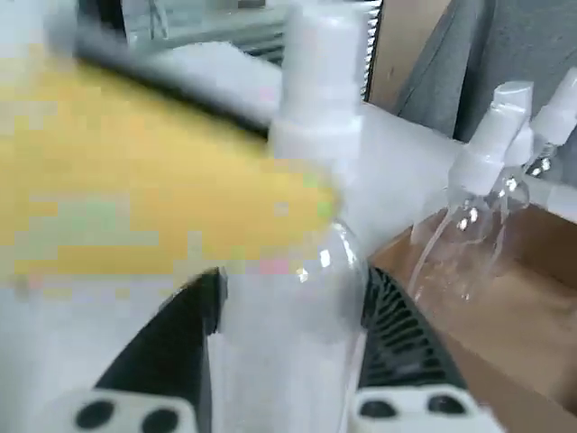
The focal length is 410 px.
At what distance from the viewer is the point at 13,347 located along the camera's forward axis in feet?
0.839

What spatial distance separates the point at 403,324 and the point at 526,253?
0.897ft

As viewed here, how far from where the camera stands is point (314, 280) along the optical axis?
0.373ft

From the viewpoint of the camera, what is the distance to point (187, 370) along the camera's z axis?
0.287 ft

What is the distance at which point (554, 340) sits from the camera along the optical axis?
0.278 meters

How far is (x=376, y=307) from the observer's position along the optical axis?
4.42 inches

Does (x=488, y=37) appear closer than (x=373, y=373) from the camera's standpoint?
No

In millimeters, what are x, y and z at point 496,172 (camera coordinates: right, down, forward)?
(101, -22, 207)

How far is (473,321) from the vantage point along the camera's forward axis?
287 millimetres

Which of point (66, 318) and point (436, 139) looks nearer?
point (66, 318)

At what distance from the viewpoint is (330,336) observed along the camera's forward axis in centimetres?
12.3

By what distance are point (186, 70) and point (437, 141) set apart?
1.220 feet

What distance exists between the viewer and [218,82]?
0.572m

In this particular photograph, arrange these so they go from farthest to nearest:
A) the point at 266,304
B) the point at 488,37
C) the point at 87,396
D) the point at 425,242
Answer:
the point at 488,37, the point at 425,242, the point at 266,304, the point at 87,396

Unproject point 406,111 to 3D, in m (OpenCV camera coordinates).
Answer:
(0.156, -0.151, 0.583)

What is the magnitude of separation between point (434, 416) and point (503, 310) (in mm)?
260

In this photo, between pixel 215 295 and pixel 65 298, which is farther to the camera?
pixel 65 298

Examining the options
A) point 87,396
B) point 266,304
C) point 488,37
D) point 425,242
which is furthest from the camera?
point 488,37

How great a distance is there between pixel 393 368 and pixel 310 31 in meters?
0.075

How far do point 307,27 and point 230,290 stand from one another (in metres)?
0.073

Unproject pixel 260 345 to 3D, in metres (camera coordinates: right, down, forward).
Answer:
(-0.011, 0.038, 0.121)

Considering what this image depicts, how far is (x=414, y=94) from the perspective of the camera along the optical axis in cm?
56.1

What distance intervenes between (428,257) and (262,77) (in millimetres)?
444
